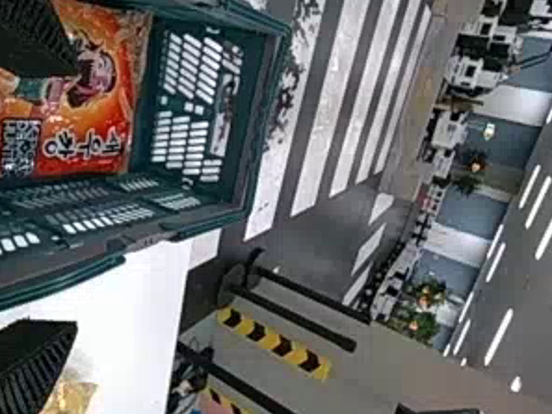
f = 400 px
Camera distance of the orange bag at (106, 117), in cm? Roughly is fine. Spell it out.
=> thirty-six centimetres
Camera distance of the spot at (138, 60), in cm? Roughly is fine. Spell it out.
=> thirty-nine centimetres
Camera distance of the spot at (218, 359), in cm? Roughly is fine. Spell it out.
=> two hundred seventy-six centimetres
Camera distance of the spot at (283, 299), in cm? Roughly is fine. Spell it out.
=> three hundred twenty centimetres
Camera distance of the spot at (283, 88), in cm? Roughly is fine. Spell it out.
=> two hundred forty-five centimetres
Camera distance of the spot at (331, 381), in cm? Roughly is fine. Spell it out.
=> two hundred forty-four centimetres
Range to the spot at (376, 49), in cm? Roughly is fine. Spell it out.
=> three hundred eighty-eight centimetres
Would the spot at (350, 240) be more than 920 centimetres from the camera in this shot?
=> no
